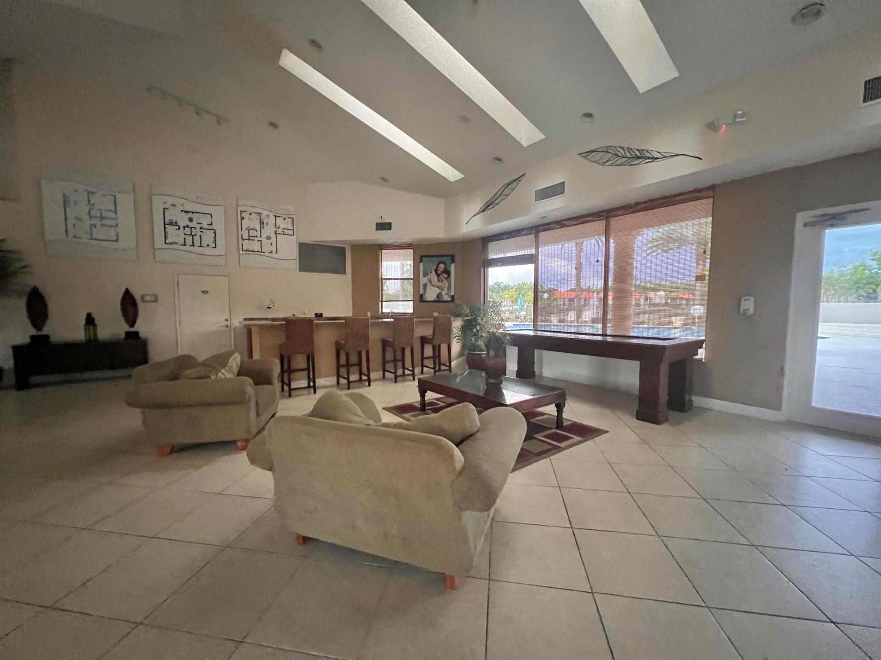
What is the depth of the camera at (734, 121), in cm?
355.4
